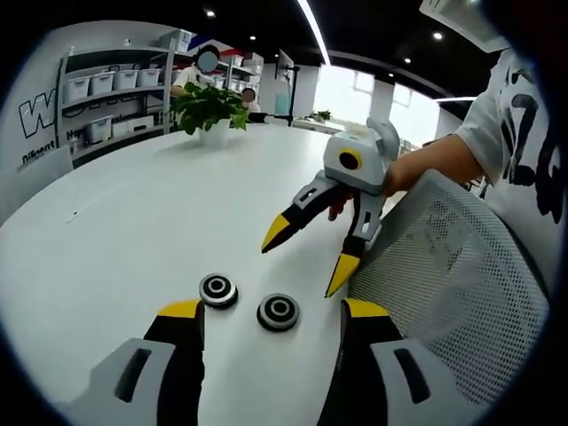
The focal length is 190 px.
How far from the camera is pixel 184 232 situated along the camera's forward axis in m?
0.28

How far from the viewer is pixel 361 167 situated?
0.18 m

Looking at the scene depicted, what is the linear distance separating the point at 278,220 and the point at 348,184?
97 mm

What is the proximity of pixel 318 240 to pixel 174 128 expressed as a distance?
2.70 m

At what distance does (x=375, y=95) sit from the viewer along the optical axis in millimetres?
3945

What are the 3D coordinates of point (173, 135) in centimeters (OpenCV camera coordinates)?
(-69.8, -52.9, 100.4)

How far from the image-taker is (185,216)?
1.040ft

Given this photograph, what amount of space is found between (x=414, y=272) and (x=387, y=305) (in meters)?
0.05

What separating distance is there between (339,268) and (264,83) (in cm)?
584.9

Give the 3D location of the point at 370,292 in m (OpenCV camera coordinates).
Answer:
(0.128, 0.108, 0.229)

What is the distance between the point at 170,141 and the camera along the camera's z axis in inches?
33.23

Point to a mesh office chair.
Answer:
[445,276]

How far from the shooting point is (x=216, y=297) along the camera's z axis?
0.18 meters

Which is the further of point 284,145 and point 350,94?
point 350,94

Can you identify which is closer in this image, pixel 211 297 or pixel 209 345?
pixel 209 345

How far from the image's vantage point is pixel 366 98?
4.07 m

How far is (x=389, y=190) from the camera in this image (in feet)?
0.75

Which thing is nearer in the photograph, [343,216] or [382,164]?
[382,164]
